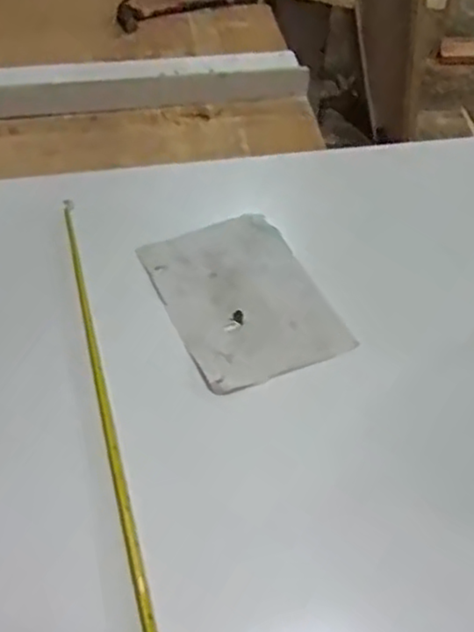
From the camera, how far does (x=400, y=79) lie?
2.426 meters

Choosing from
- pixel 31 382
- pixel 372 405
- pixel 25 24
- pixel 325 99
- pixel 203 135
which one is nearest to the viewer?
pixel 31 382

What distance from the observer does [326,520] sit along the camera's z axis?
925 millimetres

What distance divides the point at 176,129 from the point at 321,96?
1391 millimetres

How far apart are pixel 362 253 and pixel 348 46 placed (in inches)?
63.95

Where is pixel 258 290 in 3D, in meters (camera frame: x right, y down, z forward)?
(0.030, -0.036, 0.958)

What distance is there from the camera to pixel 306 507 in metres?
0.927

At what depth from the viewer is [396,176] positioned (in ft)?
3.555

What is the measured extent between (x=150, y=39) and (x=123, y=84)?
0.742 feet

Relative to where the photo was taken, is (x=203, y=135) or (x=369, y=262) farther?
(x=203, y=135)

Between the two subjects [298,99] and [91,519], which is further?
[298,99]

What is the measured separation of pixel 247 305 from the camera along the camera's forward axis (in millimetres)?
941

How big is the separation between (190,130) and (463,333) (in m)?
0.618

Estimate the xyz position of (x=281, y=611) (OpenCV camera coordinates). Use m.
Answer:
(0.057, 0.376, 0.894)

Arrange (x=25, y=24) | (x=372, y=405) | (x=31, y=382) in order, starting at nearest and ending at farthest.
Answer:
(x=31, y=382) < (x=372, y=405) < (x=25, y=24)

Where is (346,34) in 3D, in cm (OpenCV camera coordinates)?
(37.7, -96.9, 238.0)

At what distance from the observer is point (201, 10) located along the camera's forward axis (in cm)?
153.6

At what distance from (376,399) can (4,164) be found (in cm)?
71.7

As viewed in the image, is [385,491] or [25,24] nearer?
[385,491]

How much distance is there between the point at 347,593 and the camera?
90.4 cm

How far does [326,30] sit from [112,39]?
0.976m

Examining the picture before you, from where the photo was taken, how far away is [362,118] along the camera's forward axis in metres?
2.581

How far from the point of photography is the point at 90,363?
2.965ft
